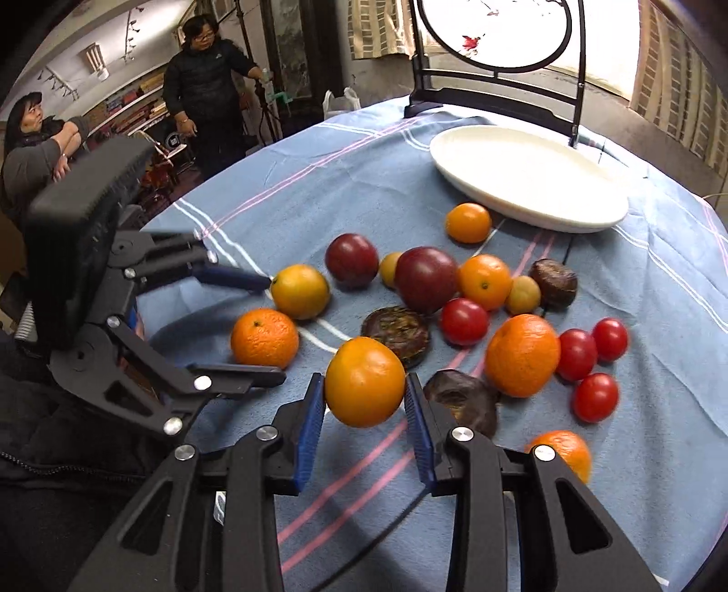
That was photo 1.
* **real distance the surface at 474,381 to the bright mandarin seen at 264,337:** 11.9 centimeters.
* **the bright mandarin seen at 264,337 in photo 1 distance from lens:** 15.6 centimeters.
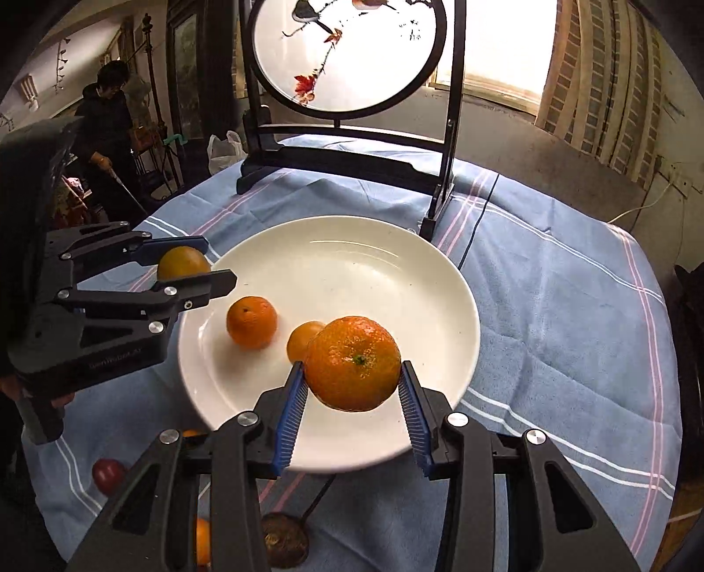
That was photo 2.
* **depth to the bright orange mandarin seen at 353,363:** 10.1 centimeters.
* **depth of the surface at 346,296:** 25.7 centimeters.
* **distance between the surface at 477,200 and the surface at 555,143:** 65.2 centimeters.
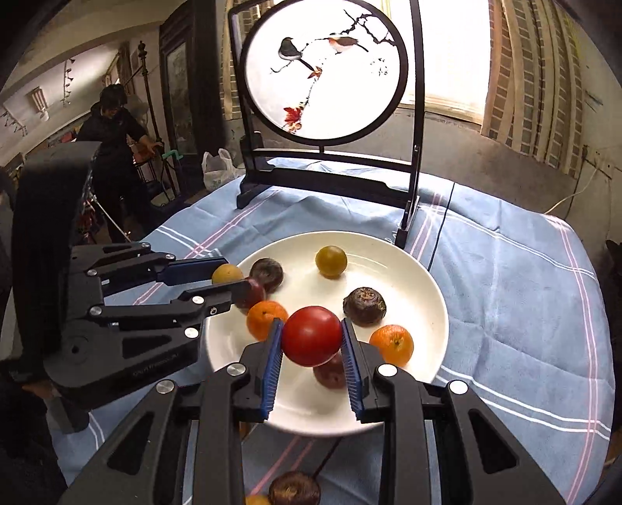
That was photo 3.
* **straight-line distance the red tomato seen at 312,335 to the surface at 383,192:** 34.9 centimeters.
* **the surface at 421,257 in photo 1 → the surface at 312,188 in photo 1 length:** 20.8 centimeters.
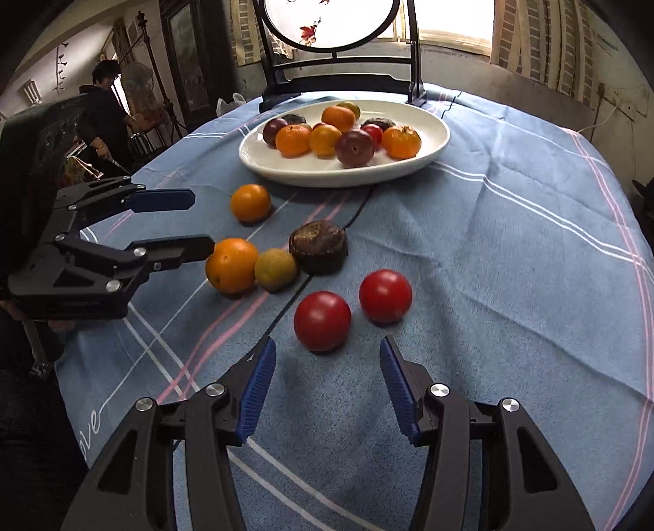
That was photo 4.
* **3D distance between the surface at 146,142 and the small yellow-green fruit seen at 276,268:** 355.4 centimeters.
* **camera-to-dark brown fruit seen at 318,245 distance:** 16.1 centimeters.
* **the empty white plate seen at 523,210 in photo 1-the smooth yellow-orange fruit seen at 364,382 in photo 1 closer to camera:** The smooth yellow-orange fruit.
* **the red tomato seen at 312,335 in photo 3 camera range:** 10.1 centimeters.
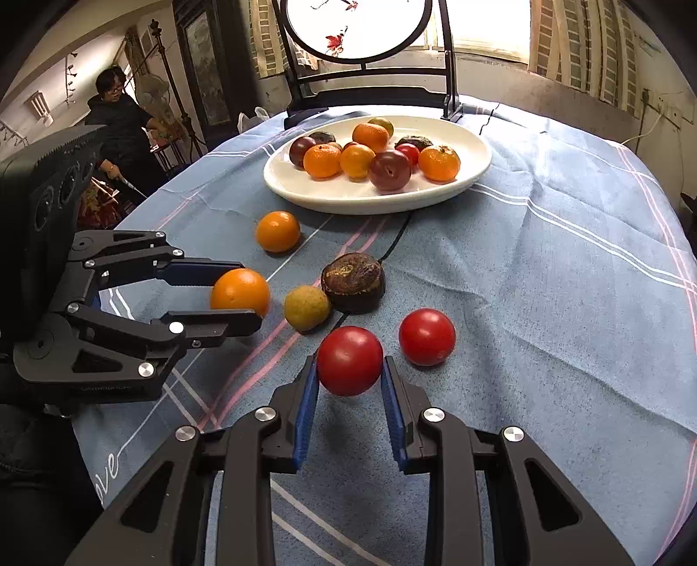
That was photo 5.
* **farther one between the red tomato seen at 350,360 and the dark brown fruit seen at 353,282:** The dark brown fruit.
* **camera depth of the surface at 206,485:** 5.4 centimeters.
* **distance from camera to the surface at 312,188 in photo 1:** 30.7 centimeters.
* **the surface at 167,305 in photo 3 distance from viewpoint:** 11.0 centimeters.
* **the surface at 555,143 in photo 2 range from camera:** 62.0 centimeters.
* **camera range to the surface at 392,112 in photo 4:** 30.7 centimeters.
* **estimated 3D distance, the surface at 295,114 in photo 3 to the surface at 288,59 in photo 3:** 10.7 centimeters.
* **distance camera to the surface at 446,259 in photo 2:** 24.6 centimeters.
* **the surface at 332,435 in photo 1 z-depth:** 13.9 centimeters.
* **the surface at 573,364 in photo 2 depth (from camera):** 20.1 centimeters.
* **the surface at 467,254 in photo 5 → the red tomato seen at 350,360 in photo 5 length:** 12.6 centimeters.
